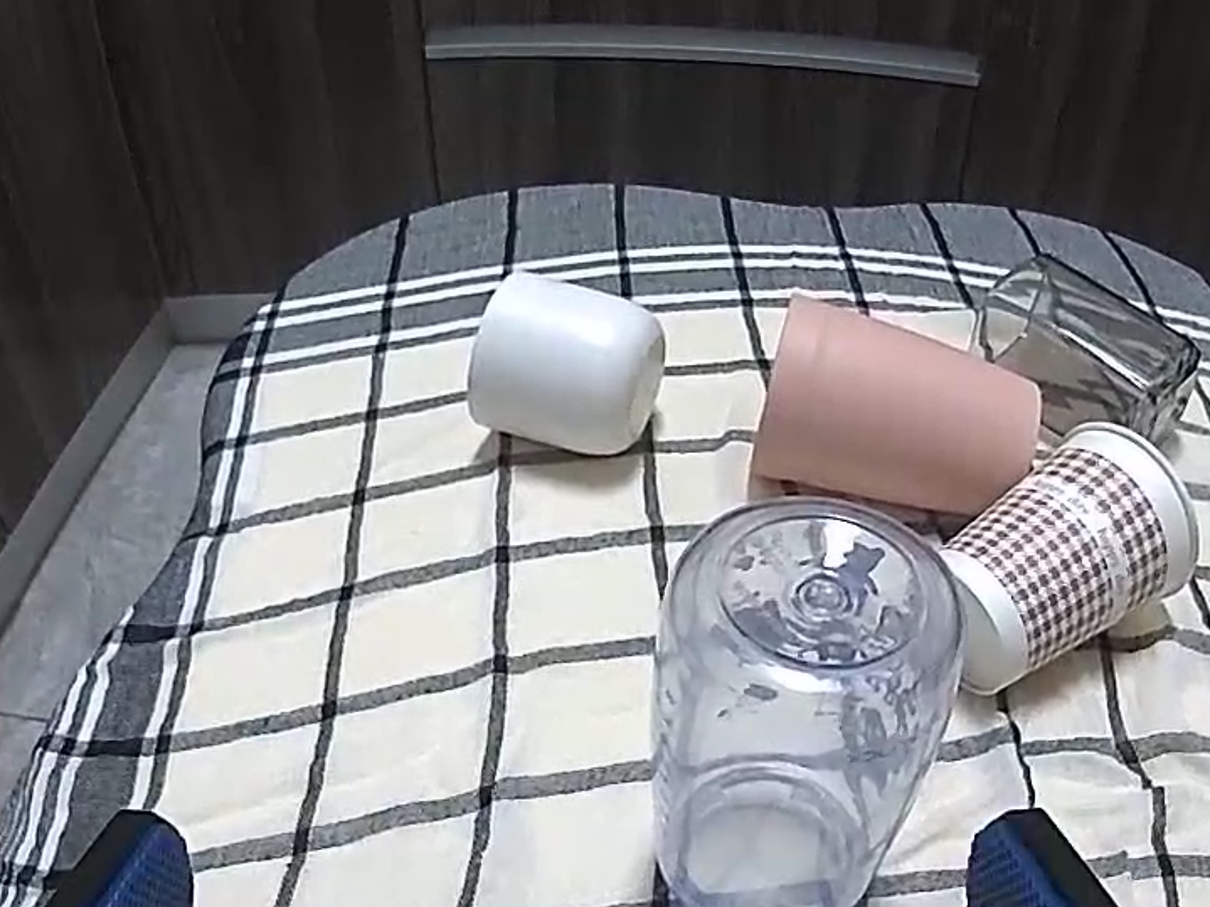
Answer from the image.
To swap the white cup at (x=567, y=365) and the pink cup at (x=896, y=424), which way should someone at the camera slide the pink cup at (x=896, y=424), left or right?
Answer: left
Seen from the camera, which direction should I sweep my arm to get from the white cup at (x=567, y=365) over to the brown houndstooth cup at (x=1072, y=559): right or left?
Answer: right
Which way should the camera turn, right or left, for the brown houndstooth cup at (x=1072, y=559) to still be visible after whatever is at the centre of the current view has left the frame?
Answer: right
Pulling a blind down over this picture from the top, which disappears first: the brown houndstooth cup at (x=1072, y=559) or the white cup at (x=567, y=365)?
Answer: the white cup
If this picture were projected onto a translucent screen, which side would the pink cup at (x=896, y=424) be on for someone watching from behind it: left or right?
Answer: left
